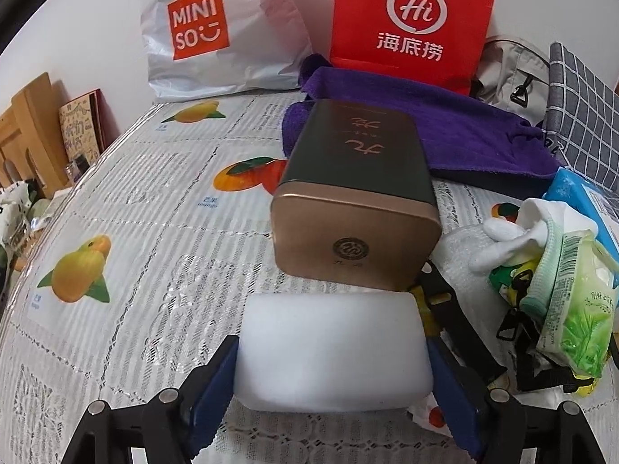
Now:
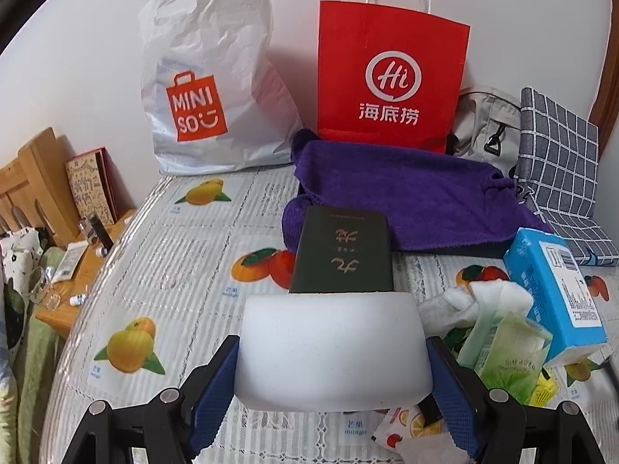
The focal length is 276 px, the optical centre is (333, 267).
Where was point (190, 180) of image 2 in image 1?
[184, 104]
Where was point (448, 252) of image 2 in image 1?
[480, 183]
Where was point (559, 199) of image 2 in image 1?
[586, 163]
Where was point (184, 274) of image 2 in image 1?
[157, 186]
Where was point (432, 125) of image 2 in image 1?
[456, 64]
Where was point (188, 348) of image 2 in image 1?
[142, 268]
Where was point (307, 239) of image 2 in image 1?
[313, 123]
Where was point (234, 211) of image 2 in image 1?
[227, 126]
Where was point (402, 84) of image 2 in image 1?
[426, 18]
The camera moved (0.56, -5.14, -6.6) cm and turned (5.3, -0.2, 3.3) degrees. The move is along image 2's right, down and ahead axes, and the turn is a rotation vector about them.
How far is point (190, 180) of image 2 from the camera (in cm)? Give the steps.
Match in image 1: (184, 104)
Lens distortion: too large to triangulate
Depth by eye ≈ 38.6 cm
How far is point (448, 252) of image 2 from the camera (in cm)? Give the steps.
Match in image 1: (480, 183)
Lens distortion: too large to triangulate
Depth by eye ≈ 31.4 cm
